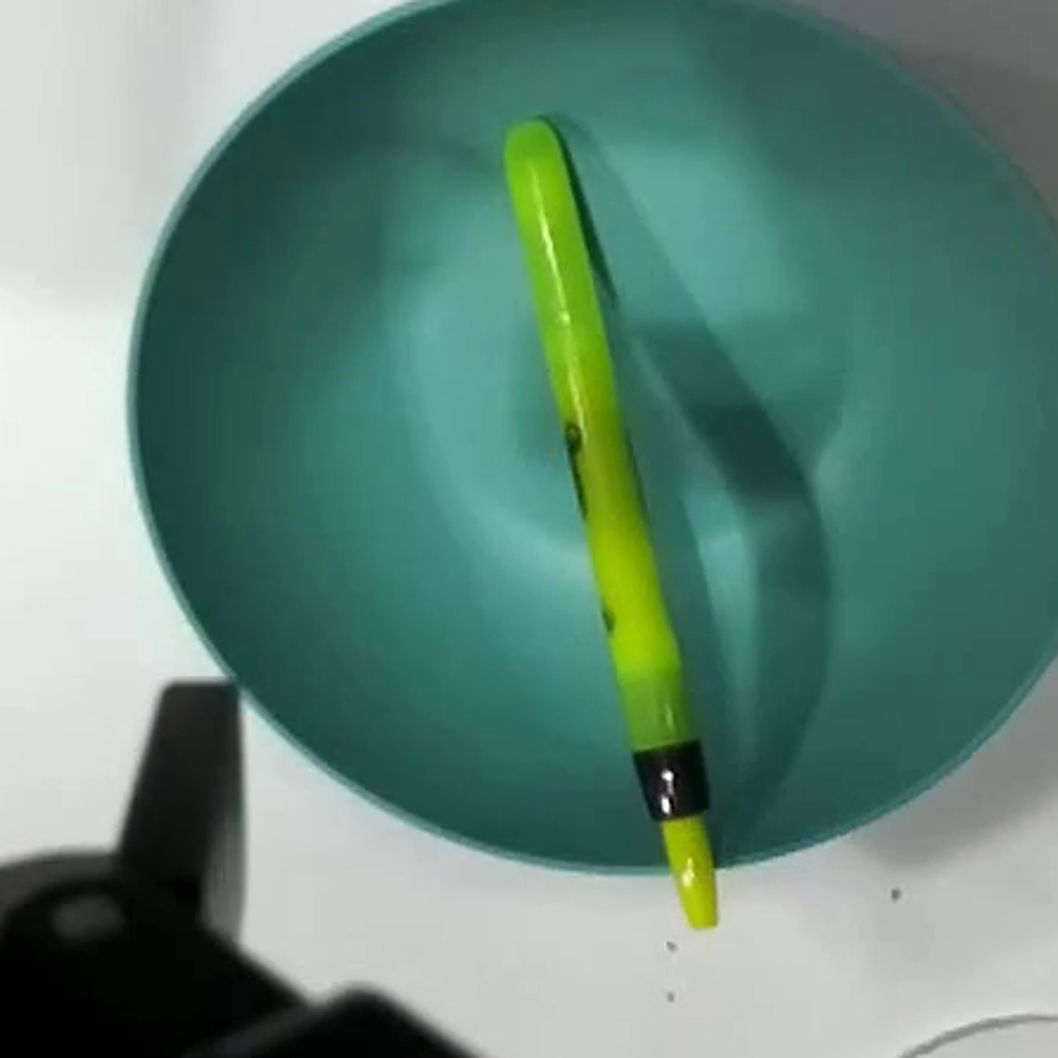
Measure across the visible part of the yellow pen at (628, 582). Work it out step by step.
Actual size ~ 16.5 cm
Opposite edges: (532, 121), (701, 929)
Size in pixels = sqrt((701 - 532)**2 + (929 - 121)**2) = 825 px
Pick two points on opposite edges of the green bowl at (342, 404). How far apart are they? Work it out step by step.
Actual size ~ 17.5 cm
Opposite edges: (234, 124), (1001, 721)
Size in pixels = sqrt((1001 - 234)**2 + (721 - 124)**2) = 972 px
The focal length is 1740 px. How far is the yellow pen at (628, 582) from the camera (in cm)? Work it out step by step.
Depth = focal length * actual size / size in pixels = 1740 * 16.5 / 825 = 34.8 cm
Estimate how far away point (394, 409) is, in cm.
37.7
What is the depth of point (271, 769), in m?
0.430
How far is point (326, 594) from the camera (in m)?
0.364
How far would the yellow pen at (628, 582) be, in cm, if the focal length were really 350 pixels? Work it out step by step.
Depth = focal length * actual size / size in pixels = 350 * 16.5 / 825 = 7.0 cm
